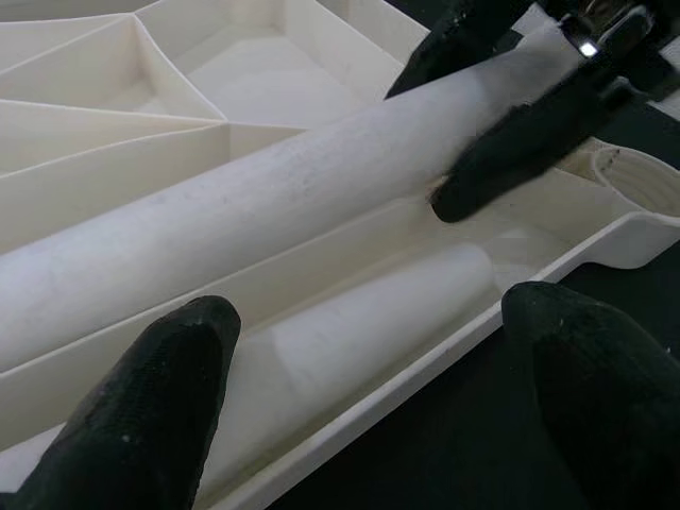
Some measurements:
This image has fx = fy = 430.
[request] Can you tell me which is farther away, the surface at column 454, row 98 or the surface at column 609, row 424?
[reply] surface at column 454, row 98
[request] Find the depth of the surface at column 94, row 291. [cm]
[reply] 10.1
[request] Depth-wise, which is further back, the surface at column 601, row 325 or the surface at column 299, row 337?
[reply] surface at column 299, row 337
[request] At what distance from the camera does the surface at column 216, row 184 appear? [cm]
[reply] 11.7
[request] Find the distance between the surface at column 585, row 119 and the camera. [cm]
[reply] 13.0
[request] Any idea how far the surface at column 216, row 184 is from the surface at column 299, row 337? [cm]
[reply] 4.7
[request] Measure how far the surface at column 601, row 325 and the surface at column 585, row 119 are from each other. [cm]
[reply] 8.5
